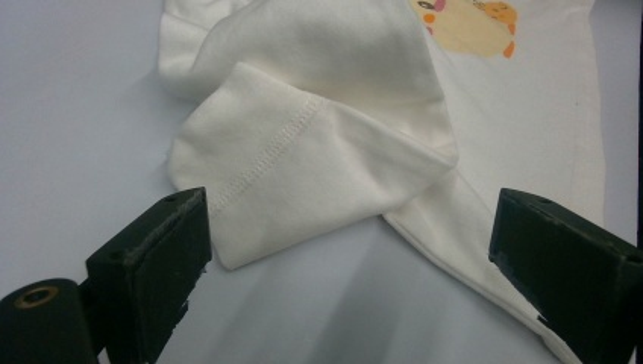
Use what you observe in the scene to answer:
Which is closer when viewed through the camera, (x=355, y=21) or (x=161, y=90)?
(x=355, y=21)

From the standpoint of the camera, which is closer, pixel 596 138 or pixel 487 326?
pixel 487 326

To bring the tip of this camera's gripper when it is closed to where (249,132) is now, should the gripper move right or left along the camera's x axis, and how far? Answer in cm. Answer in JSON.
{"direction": "left", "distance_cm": 4.0}

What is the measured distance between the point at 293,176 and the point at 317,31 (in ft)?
0.198

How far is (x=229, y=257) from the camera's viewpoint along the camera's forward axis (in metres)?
0.133

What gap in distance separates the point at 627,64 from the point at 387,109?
225 mm

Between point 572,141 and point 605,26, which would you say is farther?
point 605,26

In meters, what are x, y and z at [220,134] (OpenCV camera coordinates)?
(-0.043, -0.020, 0.139)

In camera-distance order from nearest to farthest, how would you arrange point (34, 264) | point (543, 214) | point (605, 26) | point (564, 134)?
point (543, 214) < point (34, 264) < point (564, 134) < point (605, 26)

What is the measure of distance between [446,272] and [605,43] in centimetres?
25.2

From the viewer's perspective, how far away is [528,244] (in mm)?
80

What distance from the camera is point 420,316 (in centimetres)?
13.2

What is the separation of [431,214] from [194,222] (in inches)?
4.44

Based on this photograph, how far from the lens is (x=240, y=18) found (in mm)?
144

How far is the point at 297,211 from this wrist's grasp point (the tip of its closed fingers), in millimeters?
30

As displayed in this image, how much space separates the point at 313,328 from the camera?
0.410ft

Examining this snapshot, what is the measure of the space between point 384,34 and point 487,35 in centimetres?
15.5

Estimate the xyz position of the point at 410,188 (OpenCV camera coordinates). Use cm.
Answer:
(3.9, 0.3, 14.4)

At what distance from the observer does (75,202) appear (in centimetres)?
13.9

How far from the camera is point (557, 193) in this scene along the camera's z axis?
17.4cm

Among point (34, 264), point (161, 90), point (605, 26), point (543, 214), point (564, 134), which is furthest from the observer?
point (605, 26)

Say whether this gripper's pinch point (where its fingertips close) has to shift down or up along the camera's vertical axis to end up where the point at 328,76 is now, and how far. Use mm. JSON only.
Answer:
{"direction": "up", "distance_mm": 54}

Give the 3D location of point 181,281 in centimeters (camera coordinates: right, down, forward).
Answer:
(-3.2, 2.3, 7.5)

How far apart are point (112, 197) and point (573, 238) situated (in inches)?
6.34

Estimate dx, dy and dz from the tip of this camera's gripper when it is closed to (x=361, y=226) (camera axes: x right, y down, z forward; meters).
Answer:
(0.009, 0.013, 0.036)

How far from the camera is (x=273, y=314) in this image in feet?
0.412

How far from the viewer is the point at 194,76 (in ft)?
0.514
